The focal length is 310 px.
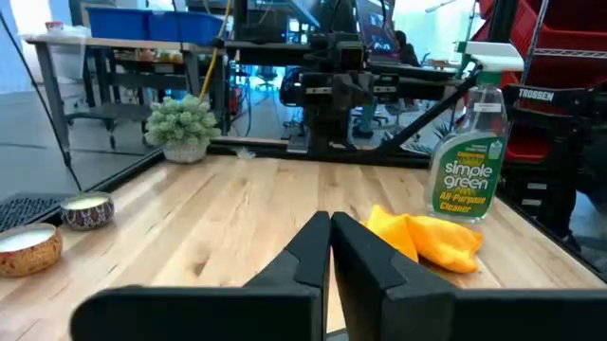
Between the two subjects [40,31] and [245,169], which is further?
[40,31]

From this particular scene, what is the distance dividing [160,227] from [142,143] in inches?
123.03

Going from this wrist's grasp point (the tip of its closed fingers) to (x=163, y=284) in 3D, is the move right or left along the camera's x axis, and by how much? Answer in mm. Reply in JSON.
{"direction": "left", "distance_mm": 164}

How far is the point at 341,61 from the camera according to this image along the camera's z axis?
22.81 inches

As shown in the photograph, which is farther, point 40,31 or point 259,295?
point 40,31

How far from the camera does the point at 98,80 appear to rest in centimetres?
293.0

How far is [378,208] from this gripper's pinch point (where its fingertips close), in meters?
0.320

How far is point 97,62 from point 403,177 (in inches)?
129.23

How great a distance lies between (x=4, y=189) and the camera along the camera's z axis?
2.128 m

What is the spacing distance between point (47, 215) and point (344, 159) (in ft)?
1.866

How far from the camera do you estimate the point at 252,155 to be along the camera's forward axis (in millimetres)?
749

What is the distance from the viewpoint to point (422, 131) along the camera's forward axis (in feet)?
2.739

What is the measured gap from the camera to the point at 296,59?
3.290ft

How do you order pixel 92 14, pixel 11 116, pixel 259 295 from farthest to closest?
pixel 11 116, pixel 92 14, pixel 259 295

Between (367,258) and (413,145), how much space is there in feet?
2.777

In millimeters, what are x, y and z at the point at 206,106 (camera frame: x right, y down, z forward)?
(-218, -148, 669)

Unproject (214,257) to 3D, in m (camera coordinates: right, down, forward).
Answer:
(-0.114, 0.104, 0.382)

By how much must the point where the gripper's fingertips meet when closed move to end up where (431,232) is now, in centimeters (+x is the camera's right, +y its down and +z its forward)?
(14.7, 5.4, 27.6)

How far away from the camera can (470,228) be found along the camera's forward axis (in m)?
0.492

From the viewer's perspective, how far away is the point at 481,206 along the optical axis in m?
0.493

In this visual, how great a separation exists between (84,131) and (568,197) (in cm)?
397.4

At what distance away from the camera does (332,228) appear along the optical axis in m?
0.092

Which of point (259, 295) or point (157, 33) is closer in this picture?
point (259, 295)

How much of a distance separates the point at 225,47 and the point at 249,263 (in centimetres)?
86.1

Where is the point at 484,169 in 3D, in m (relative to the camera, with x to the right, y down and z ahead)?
(0.275, -0.008, 0.472)

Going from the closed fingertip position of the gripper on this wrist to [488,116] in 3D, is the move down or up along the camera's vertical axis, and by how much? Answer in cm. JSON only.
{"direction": "up", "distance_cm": 10.4}

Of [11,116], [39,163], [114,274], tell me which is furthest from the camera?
[11,116]
